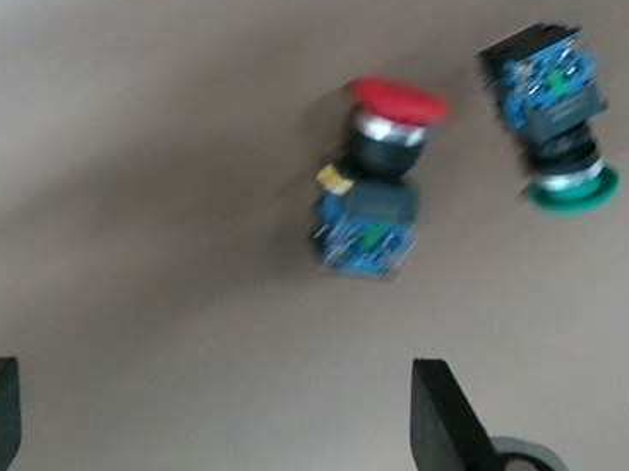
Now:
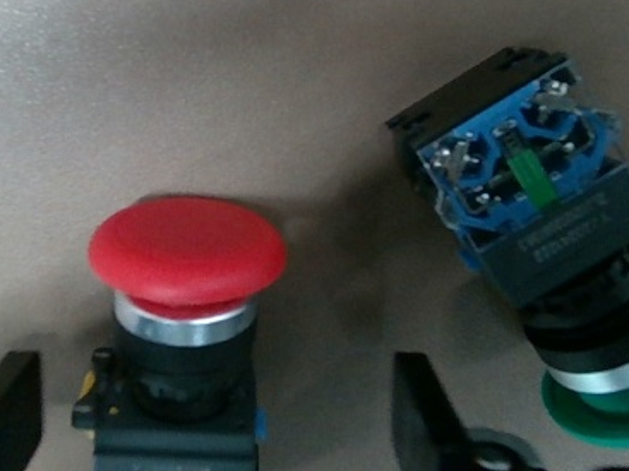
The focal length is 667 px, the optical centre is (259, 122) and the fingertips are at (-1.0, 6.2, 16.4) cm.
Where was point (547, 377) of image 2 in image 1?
[532, 185]
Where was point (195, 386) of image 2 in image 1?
[389, 165]
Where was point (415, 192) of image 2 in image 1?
[487, 91]
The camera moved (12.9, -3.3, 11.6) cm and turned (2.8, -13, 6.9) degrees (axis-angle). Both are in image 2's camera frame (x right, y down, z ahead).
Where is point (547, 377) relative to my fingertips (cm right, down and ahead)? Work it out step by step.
Match in image 1: (532, 185)
Lens distortion: small
Without the rotation = (532, 185) rotated by (-2.8, 13, -6.9) degrees = (741, 181)
Shift in y = 181 - 377 = -196 px
Pixels from centre = 181 - 122 = 59 px
Depth = (focal length · move down - pixels from centre · move ahead) / shift = (667 · (-3.3) - 59 · 11.6) / (-196) = (-2201.1 - 684.4) / (-196) = -2885.5 / (-196) = 14.7 cm
Right of the camera = (x - centre x) · depth / focal length = (547 - 259) · 14.7 / 667 = 6.3 cm
Down from the camera = (y - centre y) · depth / focal length = (377 - 122) · 14.7 / 667 = 5.6 cm
Offset = (right, down, depth) - fingertips = (6.3, 5.6, 14.7) - (-1.0, 6.2, 16.4) = (7.3, -0.6, -1.7) cm
Would closing now pinch that exact spot? no
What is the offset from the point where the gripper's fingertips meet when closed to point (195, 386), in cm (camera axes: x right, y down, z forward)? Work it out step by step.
Match in image 1: (389, 165)
Lens distortion: small
Without the rotation = (389, 165) rotated by (-2.8, 13, -6.9) degrees = (564, 176)
Shift in x = 564 - 195 = 369 px
Pixels from centre = 564 - 259 = 305 px
Depth = (focal length · move right - pixels from centre · move ahead) / shift = (667 · 12.9 - 305 · 11.6) / 369 = (8604.3 - 3538) / 369 = 5066.3 / 369 = 13.7 cm
Right of the camera = (x - centre x) · depth / focal length = (195 - 259) · 13.7 / 667 = -1.3 cm
Down from the camera = (y - centre y) · depth / focal length = (386 - 122) · 13.7 / 667 = 5.4 cm
Offset = (right, down, depth) - fingertips = (-1.3, 5.4, 13.7) - (-1.0, 6.2, 16.4) = (-0.3, -0.8, -2.7) cm
Would closing now pinch that exact spot? maybe
